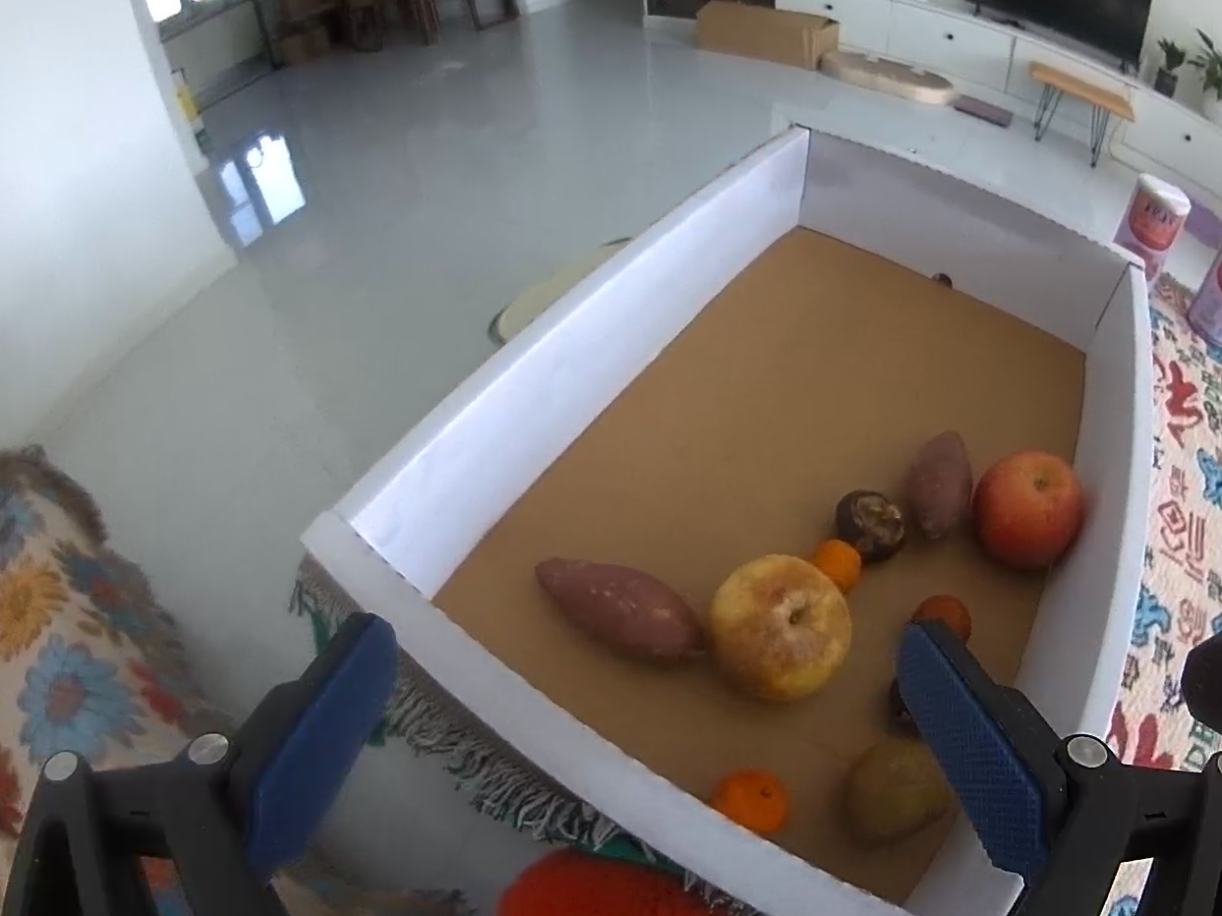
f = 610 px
If someone blew on the pear from the side facing the middle of the photo, which way would it drift in the image, left or right?
right
After rotating the image 180 degrees, is the pear on the right or left of the sweet potato?
left
In a y-up frame laid over the photo, is the y component of the offset vector from the sweet potato toward the pear positive or negative?
negative
